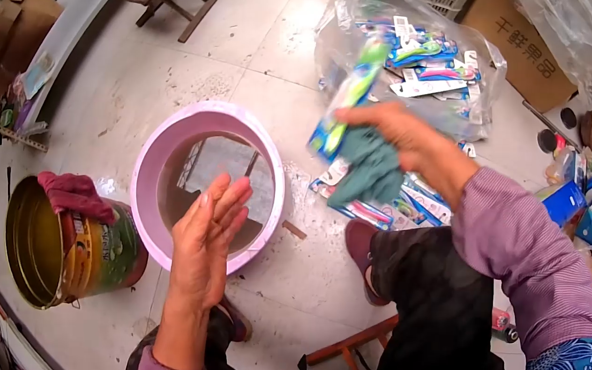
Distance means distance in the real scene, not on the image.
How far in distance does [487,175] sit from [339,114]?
0.186 meters

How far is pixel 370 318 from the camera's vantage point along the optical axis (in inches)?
27.03

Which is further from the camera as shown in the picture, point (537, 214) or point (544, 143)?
point (544, 143)

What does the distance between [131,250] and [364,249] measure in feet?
1.979

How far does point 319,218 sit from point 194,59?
66.0cm

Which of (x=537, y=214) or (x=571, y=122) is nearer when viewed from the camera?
(x=537, y=214)

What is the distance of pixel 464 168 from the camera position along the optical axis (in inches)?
10.61

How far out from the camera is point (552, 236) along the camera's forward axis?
197 millimetres

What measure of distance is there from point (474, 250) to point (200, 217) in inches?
11.21

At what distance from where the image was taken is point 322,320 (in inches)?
27.24

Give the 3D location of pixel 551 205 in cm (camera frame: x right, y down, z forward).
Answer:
(67.8, 6.8, 54.4)

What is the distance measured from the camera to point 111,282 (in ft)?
1.893

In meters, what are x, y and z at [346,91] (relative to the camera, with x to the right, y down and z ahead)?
(0.062, -0.119, 0.349)

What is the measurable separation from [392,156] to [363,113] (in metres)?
0.059

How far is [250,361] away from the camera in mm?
673

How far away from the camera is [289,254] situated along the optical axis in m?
0.737

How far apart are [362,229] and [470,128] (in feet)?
1.419

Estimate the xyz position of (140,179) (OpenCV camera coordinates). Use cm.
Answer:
(-38.0, -0.9, 62.6)

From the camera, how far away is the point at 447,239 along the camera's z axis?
295 millimetres

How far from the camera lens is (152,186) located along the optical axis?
65.8cm
